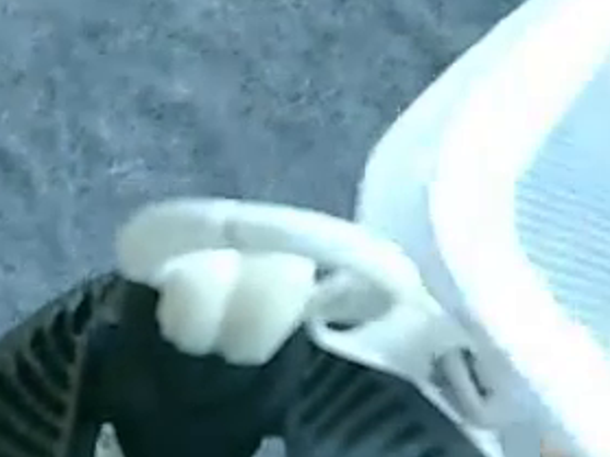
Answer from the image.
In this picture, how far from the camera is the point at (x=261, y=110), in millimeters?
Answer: It's roughly 234 mm from the lens.
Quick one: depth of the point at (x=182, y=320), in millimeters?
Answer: 105 mm.
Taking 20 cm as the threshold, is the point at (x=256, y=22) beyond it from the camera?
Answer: Yep.
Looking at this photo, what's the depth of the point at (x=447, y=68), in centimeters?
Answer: Its depth is about 24.8 cm.
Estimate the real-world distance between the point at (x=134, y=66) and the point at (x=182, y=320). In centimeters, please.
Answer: They're about 13.7 cm apart.
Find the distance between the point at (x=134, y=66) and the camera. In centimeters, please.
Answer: About 23.0 cm.
